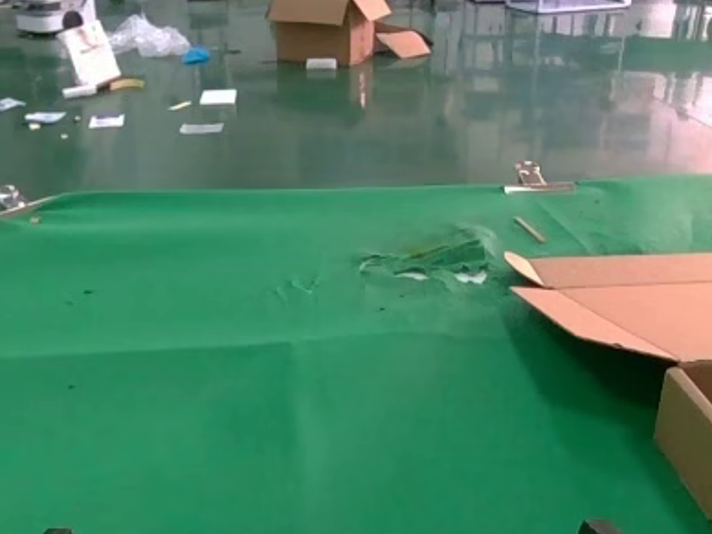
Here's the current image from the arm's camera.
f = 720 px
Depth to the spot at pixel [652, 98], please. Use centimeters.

351.9 centimeters

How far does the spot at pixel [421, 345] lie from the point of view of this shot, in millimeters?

553 millimeters

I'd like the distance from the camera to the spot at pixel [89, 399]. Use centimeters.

48.9 centimeters

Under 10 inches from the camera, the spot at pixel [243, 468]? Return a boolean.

false

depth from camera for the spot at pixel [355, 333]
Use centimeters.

56.6 centimeters

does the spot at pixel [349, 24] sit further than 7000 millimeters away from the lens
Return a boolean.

false

